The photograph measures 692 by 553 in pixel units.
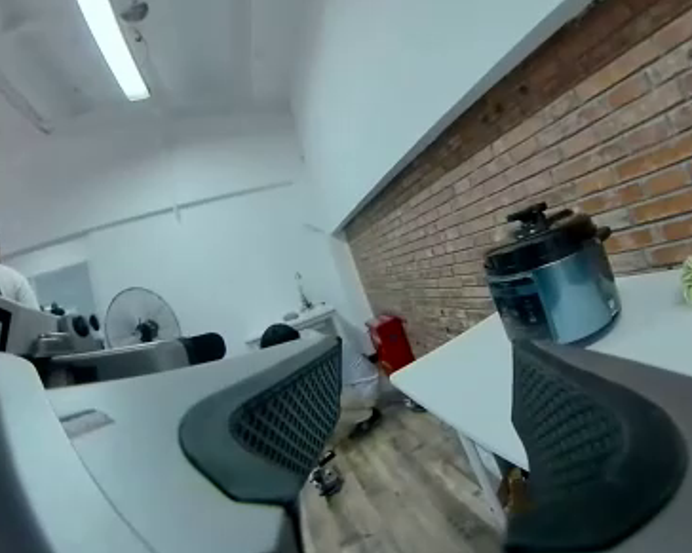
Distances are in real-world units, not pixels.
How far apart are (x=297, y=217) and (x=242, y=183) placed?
0.696 m

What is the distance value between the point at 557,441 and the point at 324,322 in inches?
103.47

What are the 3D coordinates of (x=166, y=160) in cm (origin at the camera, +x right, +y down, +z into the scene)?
(-198.6, -111.6, 281.9)

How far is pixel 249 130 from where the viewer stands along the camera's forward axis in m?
3.011

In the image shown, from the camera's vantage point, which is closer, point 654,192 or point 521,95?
point 654,192

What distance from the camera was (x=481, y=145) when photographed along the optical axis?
872 mm

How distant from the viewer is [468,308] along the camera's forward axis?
1351mm

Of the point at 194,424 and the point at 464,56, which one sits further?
the point at 464,56

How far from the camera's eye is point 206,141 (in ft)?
9.551

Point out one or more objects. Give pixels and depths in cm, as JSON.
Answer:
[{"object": "cooker", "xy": [550, 278], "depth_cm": 41.0}]

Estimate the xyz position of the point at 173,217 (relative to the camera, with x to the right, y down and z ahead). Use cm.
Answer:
(-177.8, -51.7, 283.7)

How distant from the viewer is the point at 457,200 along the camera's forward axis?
1129 mm

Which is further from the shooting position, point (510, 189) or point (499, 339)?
point (510, 189)

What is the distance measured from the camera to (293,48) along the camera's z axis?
2278 millimetres

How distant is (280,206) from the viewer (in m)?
3.054

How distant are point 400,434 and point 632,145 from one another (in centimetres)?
178.3

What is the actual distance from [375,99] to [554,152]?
89.4cm

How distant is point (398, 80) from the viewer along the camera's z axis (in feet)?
3.146
